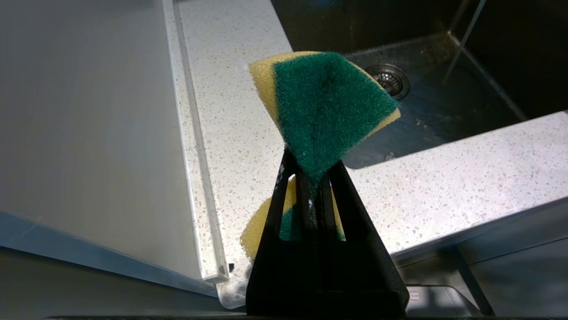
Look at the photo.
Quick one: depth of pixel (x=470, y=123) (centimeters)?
Estimated at 62.6 cm.

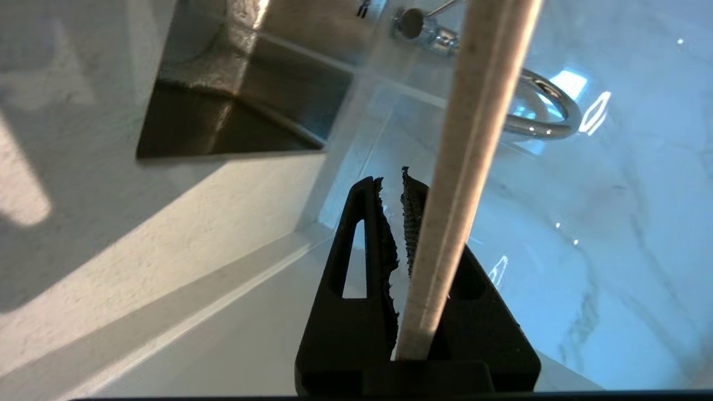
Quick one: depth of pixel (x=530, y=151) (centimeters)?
Estimated at 63.9 cm.

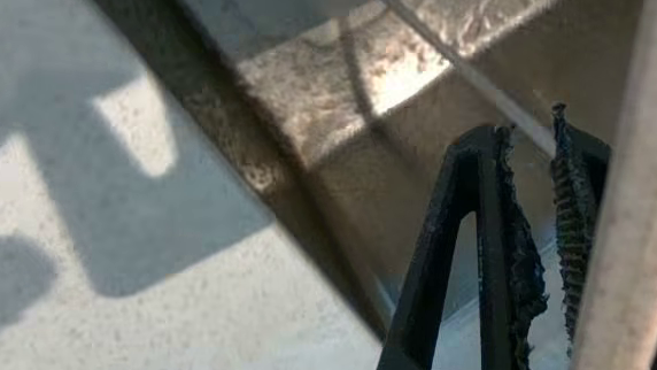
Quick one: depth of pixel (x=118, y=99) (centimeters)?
Estimated at 29.5 cm.

